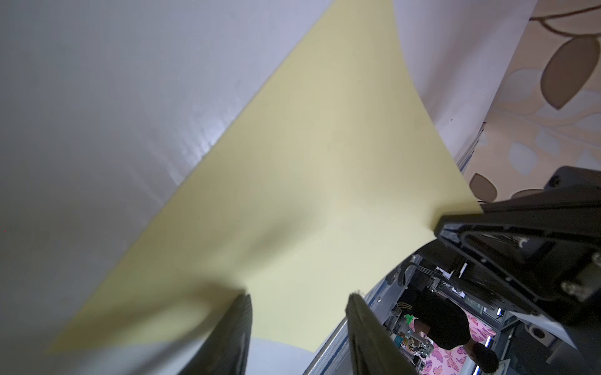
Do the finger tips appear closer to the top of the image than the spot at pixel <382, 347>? Yes.
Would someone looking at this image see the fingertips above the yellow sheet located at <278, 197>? No.
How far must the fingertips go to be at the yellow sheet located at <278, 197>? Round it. I'd put it at 5 cm.
